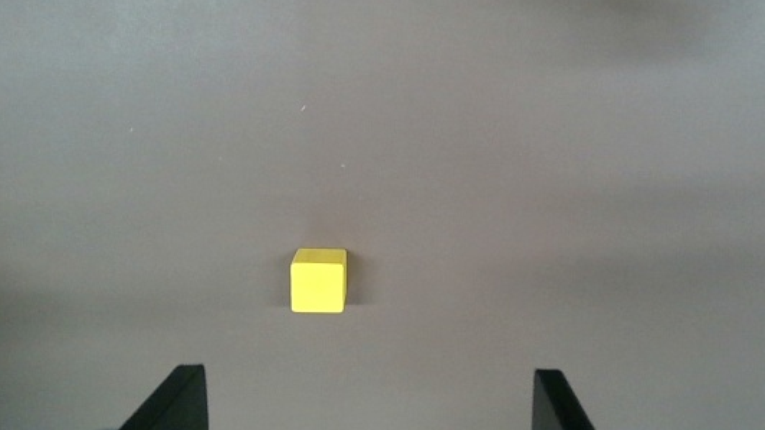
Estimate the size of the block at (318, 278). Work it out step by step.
Real size ~ 6.5 cm
Endpoints: (318, 248), (318, 312)
Size in the image = 312 - 248 = 64 px
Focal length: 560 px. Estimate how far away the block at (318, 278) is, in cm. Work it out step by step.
Depth = focal length * real size / size in the image = 560 * 6.5 / 64 = 56.9 cm
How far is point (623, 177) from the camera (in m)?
0.554
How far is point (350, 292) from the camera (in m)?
0.579
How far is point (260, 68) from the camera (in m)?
0.535
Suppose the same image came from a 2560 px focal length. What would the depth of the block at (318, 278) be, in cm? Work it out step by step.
Depth = focal length * real size / size in the image = 2560 * 6.5 / 64 = 260.0 cm
